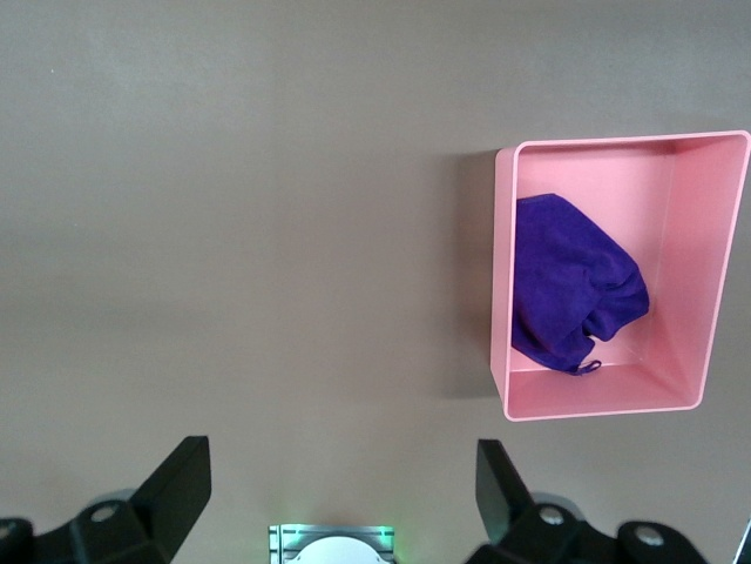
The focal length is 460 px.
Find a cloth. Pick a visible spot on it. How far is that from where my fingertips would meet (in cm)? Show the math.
Where the fingertips would meet: at (348, 449), depth ≈ 16.4 cm
Cloth: at (580, 287), depth ≈ 57.2 cm
Ahead = object depth - fingertip depth = 57.2 - 16.4 = 40.8 cm
Right of the fingertips ≈ 26.6 cm
Down from the fingertips ≈ -5.5 cm
Distance = √(ahead² + right² + down²) = √(40.8² + 26.6² + (-5.5)²) = 49.0 cm
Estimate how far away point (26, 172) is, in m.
0.537
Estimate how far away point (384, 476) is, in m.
0.686
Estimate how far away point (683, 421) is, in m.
0.674
